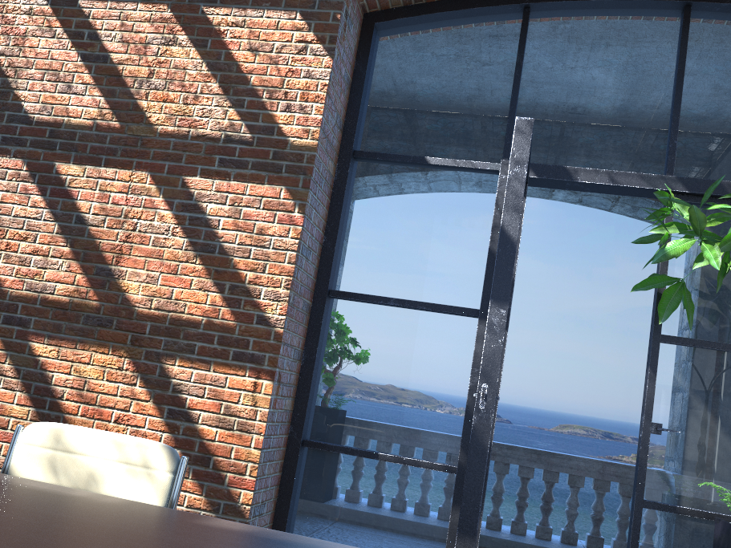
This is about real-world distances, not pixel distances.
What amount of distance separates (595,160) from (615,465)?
3.79m

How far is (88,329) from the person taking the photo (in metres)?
3.72

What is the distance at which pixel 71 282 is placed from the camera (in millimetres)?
3797

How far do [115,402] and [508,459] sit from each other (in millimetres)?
4309

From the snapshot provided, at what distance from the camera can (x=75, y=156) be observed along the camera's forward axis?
3953mm

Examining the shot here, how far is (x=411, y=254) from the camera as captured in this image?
3963 mm

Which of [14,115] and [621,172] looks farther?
[14,115]

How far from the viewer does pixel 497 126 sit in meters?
4.02

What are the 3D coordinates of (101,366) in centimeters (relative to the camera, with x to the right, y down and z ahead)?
(-136, 47, 366)

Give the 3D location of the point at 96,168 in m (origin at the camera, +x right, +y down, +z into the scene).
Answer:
(-1.46, -0.57, 3.91)

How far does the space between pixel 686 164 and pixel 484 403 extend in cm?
186

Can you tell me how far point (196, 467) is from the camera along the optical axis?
346cm

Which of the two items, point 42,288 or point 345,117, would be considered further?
point 345,117

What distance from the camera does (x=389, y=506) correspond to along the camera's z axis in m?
3.70

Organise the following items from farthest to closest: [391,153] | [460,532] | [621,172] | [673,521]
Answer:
[391,153]
[621,172]
[673,521]
[460,532]

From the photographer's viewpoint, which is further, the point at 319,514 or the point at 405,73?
the point at 405,73

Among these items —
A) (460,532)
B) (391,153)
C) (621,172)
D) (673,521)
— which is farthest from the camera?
(391,153)

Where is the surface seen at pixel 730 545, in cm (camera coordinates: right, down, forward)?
(147, 110, 280)

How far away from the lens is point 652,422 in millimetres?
3511

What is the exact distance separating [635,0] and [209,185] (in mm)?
2530

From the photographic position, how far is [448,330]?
3.83m

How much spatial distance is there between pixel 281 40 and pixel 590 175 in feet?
5.89

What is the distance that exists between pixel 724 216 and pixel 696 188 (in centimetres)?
26
